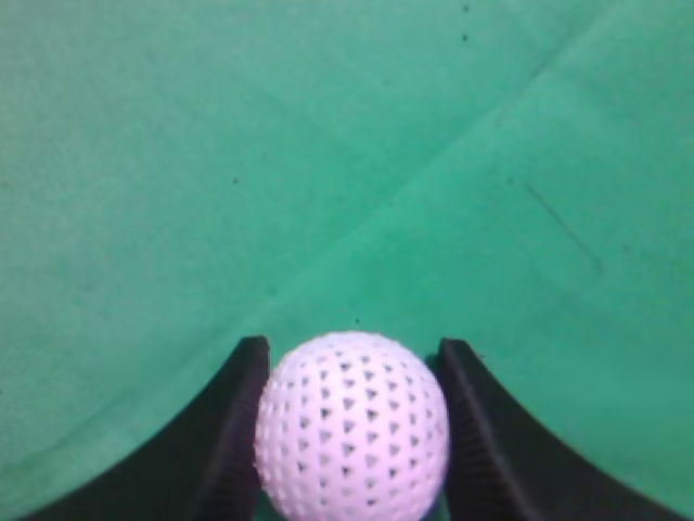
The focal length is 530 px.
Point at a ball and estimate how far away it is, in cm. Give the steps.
Location: (352, 429)
Edge pixels: (256, 426), (449, 426)
Size in pixels = 449 − 256 = 193 px
Real size ≈ 3.5 cm
Depth = focal length × real size ÷ size in pixels = 530 × 3.5 ÷ 193 = 9.6 cm
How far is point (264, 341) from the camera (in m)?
0.115
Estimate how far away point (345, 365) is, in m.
0.096
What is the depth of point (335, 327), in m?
0.121
